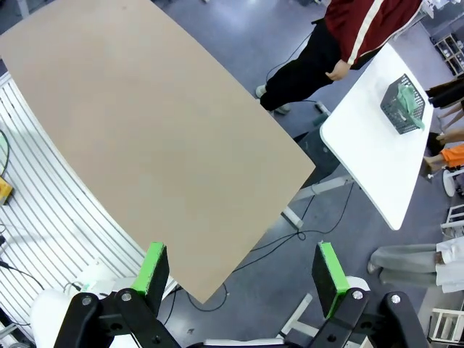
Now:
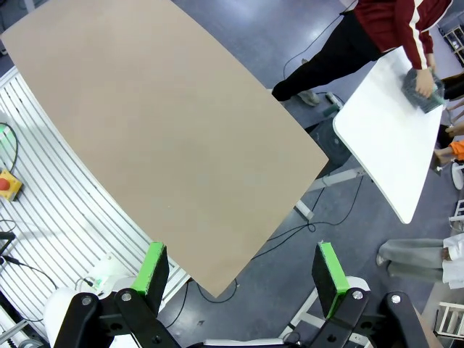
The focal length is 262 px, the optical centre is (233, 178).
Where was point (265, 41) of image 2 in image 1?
[255, 51]
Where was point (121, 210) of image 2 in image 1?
[109, 216]
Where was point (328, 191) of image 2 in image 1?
[317, 200]
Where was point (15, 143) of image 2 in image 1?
[6, 147]
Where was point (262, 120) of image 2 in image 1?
[249, 128]
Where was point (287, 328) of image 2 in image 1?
[278, 336]
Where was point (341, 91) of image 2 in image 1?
[329, 100]
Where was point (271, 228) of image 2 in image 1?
[257, 234]
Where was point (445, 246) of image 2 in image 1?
[438, 250]
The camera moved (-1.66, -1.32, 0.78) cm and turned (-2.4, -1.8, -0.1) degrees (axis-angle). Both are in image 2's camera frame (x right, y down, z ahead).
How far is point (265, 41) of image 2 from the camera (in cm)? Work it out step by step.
In image 1: (255, 51)
Lens distortion: too large to triangulate
Estimated depth ≈ 205.9 cm
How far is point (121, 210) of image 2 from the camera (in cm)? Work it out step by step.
In image 1: (109, 216)
Lens distortion: too large to triangulate
Estimated depth ≈ 77.1 cm
